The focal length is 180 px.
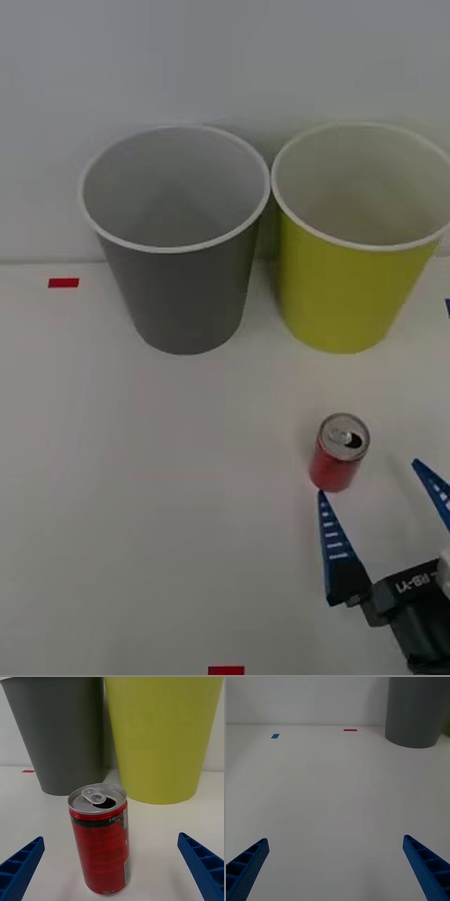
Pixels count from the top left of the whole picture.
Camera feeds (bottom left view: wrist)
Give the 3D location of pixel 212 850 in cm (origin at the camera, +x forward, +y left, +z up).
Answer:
(23.0, -12.6, -7.7)

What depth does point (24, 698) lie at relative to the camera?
11.80 inches

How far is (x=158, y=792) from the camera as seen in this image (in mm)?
327

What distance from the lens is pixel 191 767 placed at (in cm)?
31.1

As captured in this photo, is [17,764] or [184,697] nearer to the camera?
[184,697]

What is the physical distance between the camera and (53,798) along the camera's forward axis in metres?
0.39

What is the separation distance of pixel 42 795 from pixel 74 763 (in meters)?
0.11

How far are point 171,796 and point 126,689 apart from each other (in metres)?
0.19

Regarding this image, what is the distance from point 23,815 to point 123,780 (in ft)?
0.66

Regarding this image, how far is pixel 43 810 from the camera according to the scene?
1.152 ft

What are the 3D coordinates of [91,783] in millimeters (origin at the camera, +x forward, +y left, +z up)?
(412, 45, 13)

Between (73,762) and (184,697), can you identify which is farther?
(73,762)

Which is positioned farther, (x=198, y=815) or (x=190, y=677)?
(x=198, y=815)

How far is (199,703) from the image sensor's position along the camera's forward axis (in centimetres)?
25.4

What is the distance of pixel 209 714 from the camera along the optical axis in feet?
0.91

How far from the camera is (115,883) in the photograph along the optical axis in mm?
176

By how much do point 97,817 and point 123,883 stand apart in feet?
0.29
